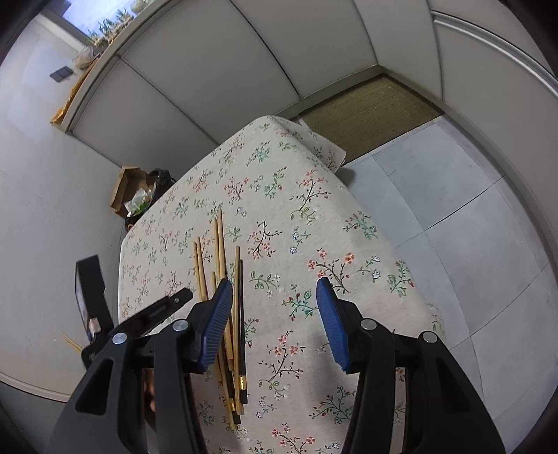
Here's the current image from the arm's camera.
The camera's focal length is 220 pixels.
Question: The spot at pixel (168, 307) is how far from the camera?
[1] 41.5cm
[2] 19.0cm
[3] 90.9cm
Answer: 2

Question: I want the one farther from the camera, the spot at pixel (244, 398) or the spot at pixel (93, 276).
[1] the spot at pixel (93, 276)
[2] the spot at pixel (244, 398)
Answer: 2

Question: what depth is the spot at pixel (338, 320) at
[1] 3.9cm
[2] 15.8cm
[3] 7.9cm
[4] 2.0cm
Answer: 3

